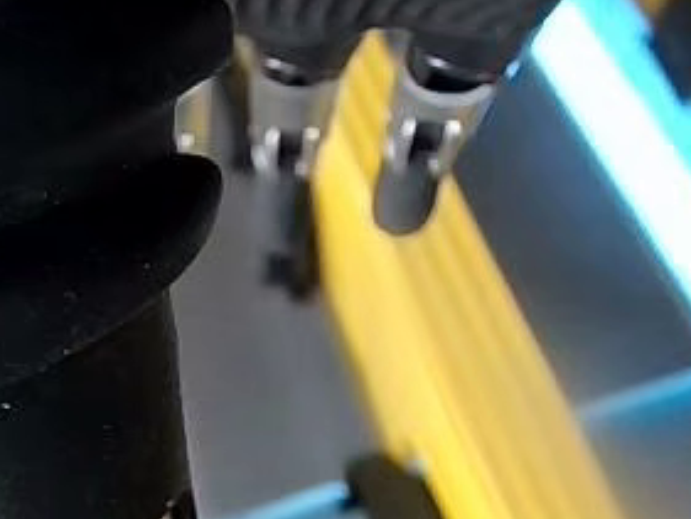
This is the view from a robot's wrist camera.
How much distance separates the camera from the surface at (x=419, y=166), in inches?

7.6 inches

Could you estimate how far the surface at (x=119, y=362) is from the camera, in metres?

0.072 metres

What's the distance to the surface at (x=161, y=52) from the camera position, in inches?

2.4 inches

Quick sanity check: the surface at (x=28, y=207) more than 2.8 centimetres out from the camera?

yes

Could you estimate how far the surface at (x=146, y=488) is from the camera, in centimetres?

7.8 centimetres

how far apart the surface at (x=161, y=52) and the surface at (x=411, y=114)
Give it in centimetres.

12.7 centimetres

